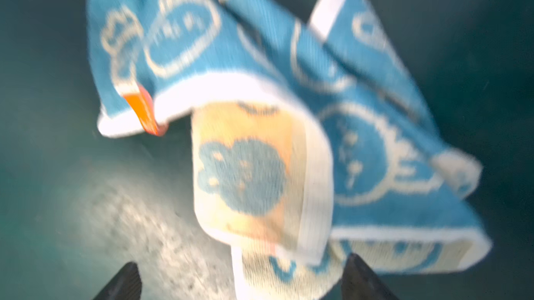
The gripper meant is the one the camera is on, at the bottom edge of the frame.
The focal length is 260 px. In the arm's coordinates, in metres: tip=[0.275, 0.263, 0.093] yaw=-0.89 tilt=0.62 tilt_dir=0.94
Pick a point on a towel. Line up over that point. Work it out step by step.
Towel: pixel (330, 172)
Where the gripper would land: (244, 235)
Gap right in the picture ≈ 0.048 m
Gap up in the picture ≈ 0.035 m
Picture right, in the arm's axes = (cos(yaw), sin(yaw)) = (cos(-0.89), sin(-0.89)) = (0.629, -0.777)
Picture up, in the arm's axes = (-sin(yaw), cos(yaw)) = (0.777, 0.629)
Move = gap right * picture right + gap up * picture up = 0.048 * (0.629, -0.777) + 0.035 * (0.777, 0.629) = (0.057, -0.015) m
Goal = tip + move = (0.275, 0.263) + (0.057, -0.015) = (0.332, 0.248) m
Distance to move = sqrt(0.057^2 + (-0.015)^2) = 0.059 m
Lined up before the move (within 0.02 m)? 0.059 >= 0.02, so no
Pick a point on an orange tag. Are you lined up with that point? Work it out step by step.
Orange tag: pixel (139, 100)
Where the gripper would land: (244, 235)
Gap right in the picture ≈ -0.060 m
Gap up in the picture ≈ 0.074 m
Picture right, in the arm's axes = (cos(yaw), sin(yaw)) = (cos(-0.89), sin(-0.89)) = (0.629, -0.777)
Picture up, in the arm's axes = (-sin(yaw), cos(yaw)) = (0.777, 0.629)
Move = gap right * picture right + gap up * picture up = -0.060 * (0.629, -0.777) + 0.074 * (0.777, 0.629) = (0.020, 0.093) m
Goal = tip + move = (0.275, 0.263) + (0.020, 0.093) = (0.295, 0.356) m
Distance to move = sqrt(0.020^2 + 0.093^2) = 0.095 m
Lined up (within 0.02 m)? 0.095 >= 0.02, so no
